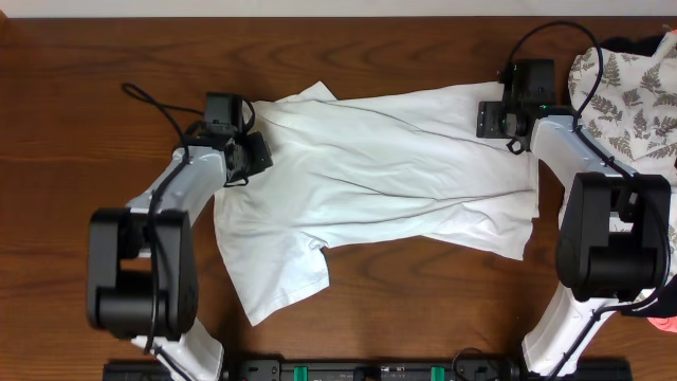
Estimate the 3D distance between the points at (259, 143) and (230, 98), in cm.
12.3
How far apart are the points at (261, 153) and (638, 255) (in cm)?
57.6
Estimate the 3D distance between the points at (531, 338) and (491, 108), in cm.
40.0
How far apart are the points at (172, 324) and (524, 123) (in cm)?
53.5
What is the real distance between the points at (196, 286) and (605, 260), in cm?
43.2
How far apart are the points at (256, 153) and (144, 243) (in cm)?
36.0
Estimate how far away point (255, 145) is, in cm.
84.3
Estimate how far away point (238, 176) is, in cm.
85.1
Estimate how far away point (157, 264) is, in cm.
47.0
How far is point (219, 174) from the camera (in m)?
0.64
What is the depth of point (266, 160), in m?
0.84
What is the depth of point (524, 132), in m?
0.70
